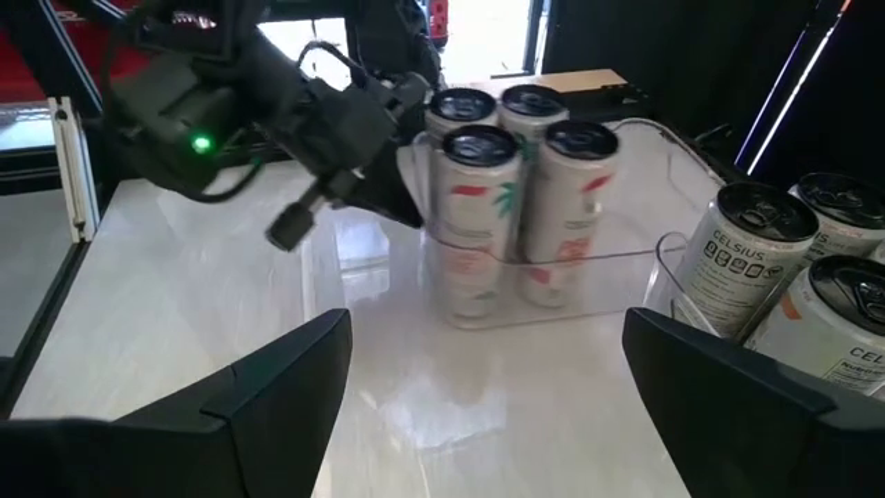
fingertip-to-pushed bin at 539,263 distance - 27.3 centimeters.
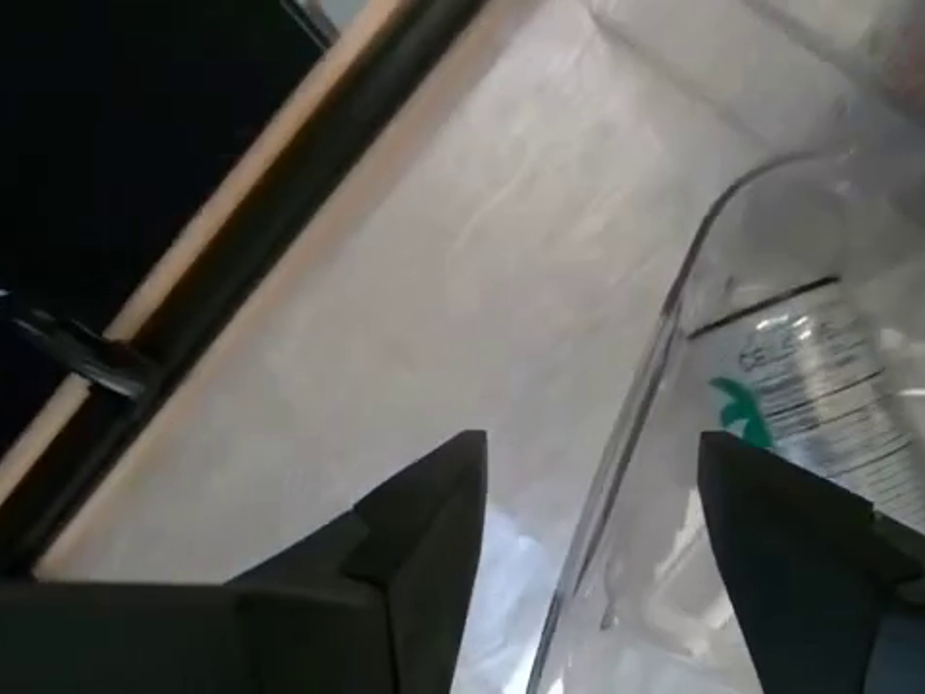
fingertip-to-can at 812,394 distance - 10.4 centimeters.
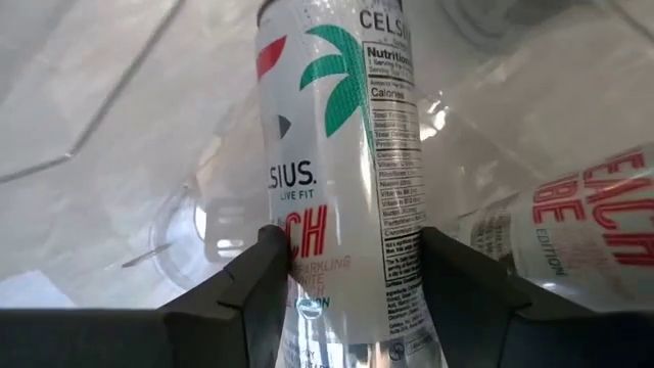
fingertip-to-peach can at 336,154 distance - 3.2 centimeters.
